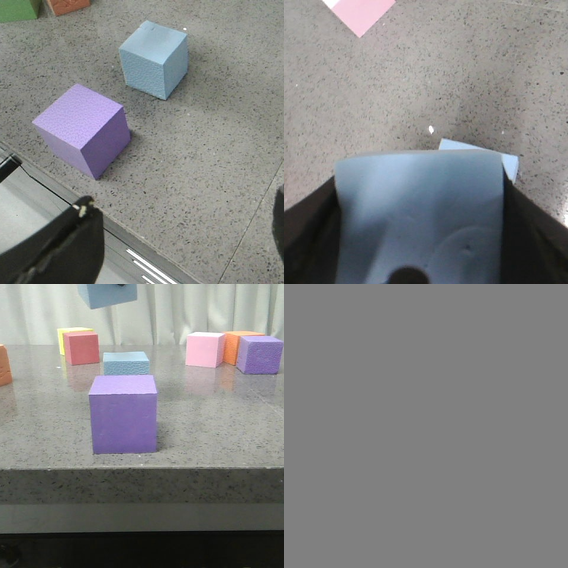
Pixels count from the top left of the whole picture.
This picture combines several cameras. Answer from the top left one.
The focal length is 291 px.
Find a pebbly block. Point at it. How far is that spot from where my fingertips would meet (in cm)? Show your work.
Where the fingertips would meet: pixel (187, 215), depth ≈ 11.7 cm
Pebbly block: pixel (154, 55), depth ≈ 32.7 cm
Forward = object depth − fingertip depth = 32.7 − 11.7 = 21.0 cm
Right of the fingertips ≈ -3.2 cm
Down from the fingertips ≈ -12.1 cm
Straight-line distance = √(forward² + right² + down²) = √(21.0² + (-3.2)² + (-12.1)²) = 24.4 cm
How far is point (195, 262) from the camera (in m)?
0.257
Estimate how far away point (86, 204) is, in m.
0.103
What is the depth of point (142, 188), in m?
0.297
